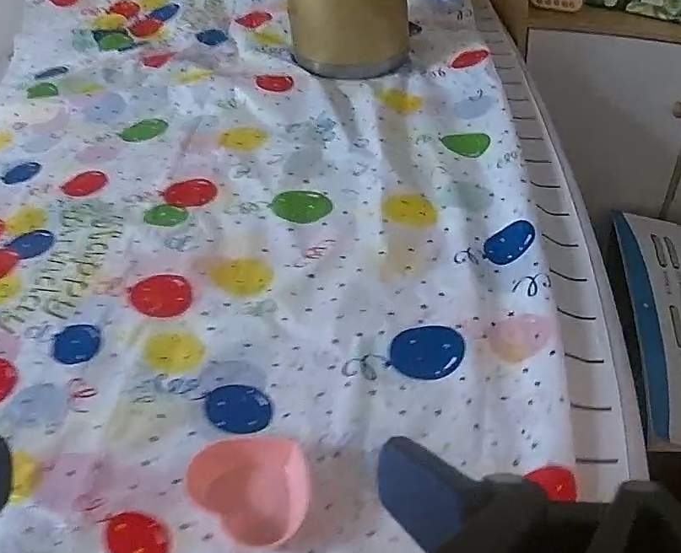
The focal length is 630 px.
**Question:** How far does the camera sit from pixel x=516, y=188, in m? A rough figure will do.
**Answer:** About 0.53 m.

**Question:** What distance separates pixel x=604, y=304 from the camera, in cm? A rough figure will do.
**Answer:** About 46 cm.

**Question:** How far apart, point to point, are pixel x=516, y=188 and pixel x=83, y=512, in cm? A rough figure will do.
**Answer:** About 43 cm.

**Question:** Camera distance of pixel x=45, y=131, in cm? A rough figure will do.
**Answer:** About 67 cm.

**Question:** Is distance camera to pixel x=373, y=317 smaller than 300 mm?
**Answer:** No.

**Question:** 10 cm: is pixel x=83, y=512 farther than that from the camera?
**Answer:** Yes.

